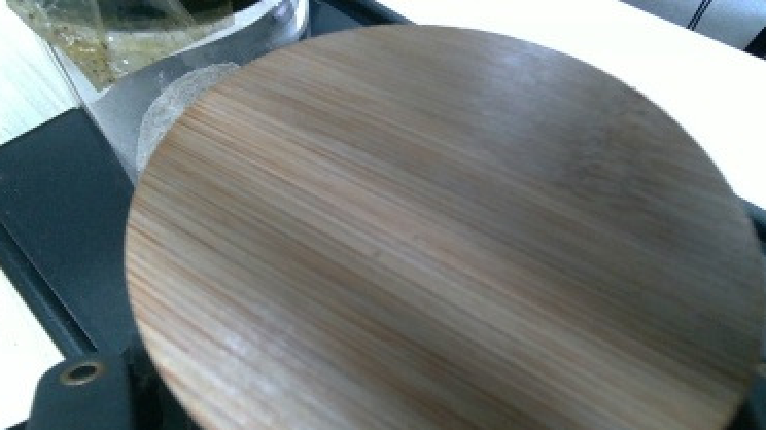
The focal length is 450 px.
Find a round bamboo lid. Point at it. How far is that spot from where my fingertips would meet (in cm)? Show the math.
Where the fingertips would meet: pixel (390, 272), depth ≈ 11.2 cm
Round bamboo lid: pixel (445, 260), depth ≈ 6.5 cm
Ahead = object depth - fingertip depth = 6.5 - 11.2 = -4.7 cm
Right of the fingertips ≈ 0.4 cm
Down from the fingertips ≈ -0.5 cm
Straight-line distance = √(ahead² + right² + down²) = √((-4.7)² + 0.4² + (-0.5)²) = 4.7 cm
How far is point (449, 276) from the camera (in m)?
0.064
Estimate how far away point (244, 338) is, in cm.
6.1
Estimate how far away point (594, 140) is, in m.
0.074
